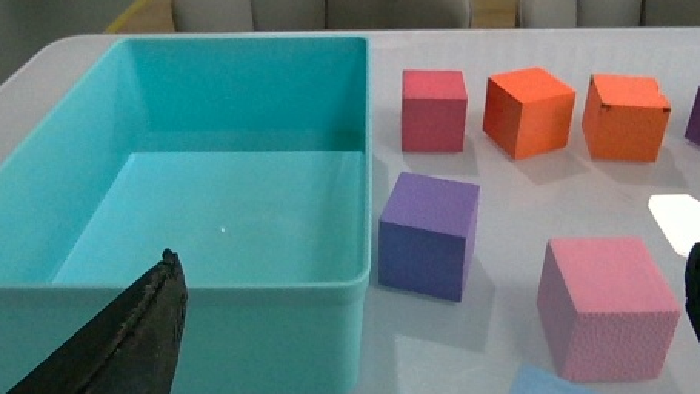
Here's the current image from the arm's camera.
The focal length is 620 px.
> how much the gripper must go left-right, up-down and front-back for touching the teal bin near (271, 336)? Tell me briefly.
5.6 cm left, 18.5 cm down and 14.1 cm forward to get there.
